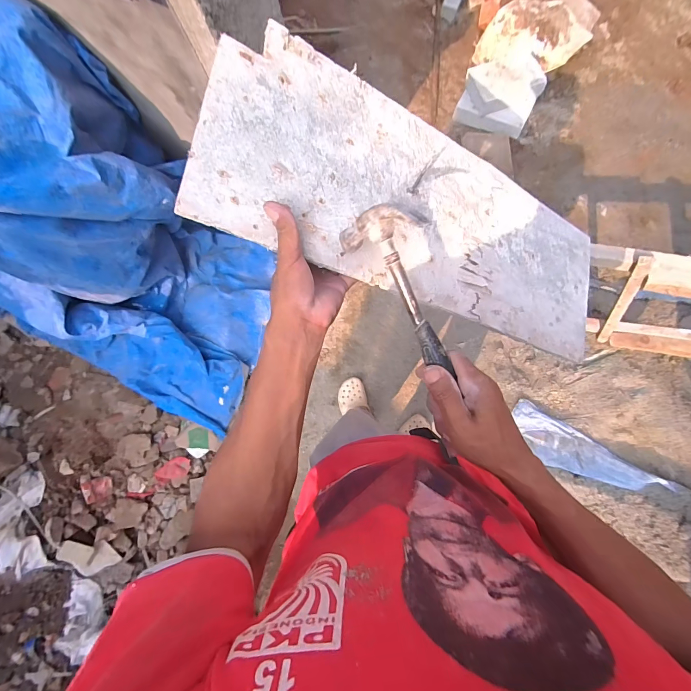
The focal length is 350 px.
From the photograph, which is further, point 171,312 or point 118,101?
point 171,312

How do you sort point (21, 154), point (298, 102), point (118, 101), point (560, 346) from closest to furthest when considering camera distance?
point (298, 102) < point (560, 346) < point (21, 154) < point (118, 101)

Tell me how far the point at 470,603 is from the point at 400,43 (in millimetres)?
2148

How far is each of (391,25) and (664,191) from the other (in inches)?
54.45

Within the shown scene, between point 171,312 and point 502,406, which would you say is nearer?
point 502,406

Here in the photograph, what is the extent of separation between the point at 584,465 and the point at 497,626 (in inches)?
43.14

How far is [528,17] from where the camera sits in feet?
4.87

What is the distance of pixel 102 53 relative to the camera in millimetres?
690

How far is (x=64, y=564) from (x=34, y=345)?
793 mm

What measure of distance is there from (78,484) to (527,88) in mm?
2290

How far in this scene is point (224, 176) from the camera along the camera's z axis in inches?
13.60

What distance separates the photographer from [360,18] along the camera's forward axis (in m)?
1.60

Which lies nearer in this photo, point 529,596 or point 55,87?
point 529,596

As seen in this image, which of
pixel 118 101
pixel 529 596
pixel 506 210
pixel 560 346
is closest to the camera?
pixel 529 596

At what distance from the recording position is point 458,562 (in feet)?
0.80

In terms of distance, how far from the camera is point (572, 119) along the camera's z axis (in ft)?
4.83

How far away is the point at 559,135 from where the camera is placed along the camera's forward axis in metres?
1.50

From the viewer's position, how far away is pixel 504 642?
0.594ft

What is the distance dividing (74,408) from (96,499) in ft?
1.11

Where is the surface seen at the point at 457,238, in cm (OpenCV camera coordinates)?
(15.2, -14.6, 47.5)

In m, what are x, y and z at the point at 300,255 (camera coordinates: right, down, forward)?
(-0.047, -0.094, 0.363)

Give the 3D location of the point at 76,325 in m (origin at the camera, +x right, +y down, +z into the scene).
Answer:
(-0.793, -0.059, 1.024)

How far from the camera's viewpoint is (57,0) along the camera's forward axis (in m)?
0.60
